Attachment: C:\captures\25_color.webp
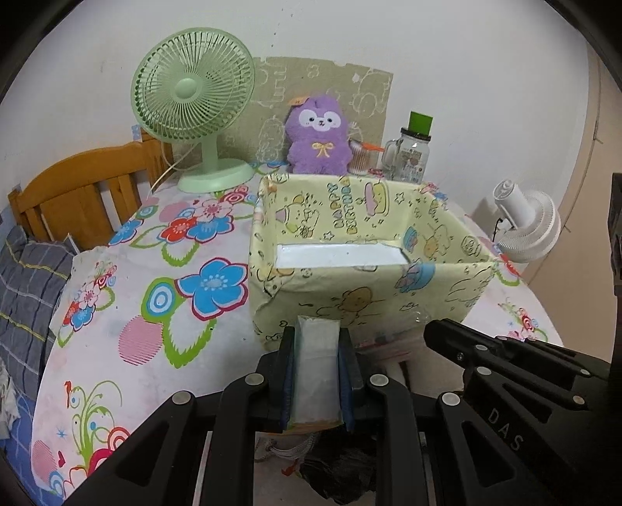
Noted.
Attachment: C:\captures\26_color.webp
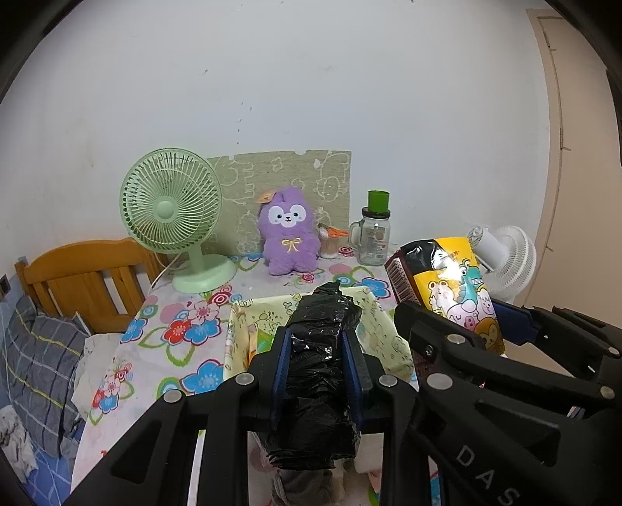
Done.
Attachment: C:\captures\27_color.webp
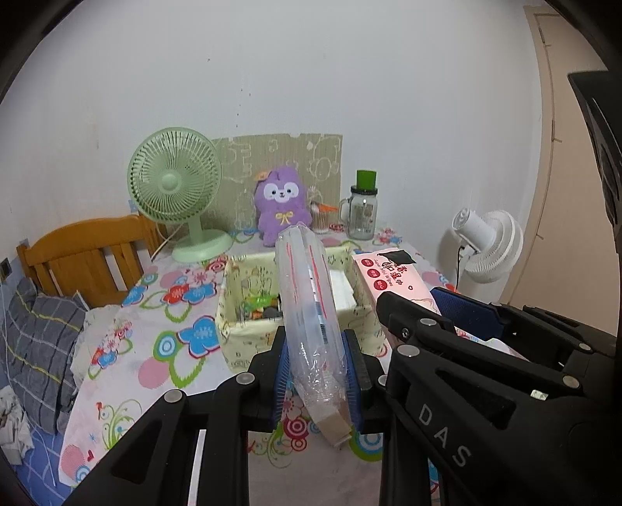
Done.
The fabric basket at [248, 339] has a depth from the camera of 23 cm.
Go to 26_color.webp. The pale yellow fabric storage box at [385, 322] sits 28 cm from the camera.
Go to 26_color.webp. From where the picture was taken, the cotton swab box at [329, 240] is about 61 cm away.
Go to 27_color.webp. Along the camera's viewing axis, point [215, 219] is 68 cm out.
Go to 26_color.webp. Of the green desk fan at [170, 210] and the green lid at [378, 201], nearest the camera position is the green desk fan.
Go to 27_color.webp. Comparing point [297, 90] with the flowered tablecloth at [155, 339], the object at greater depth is point [297, 90].
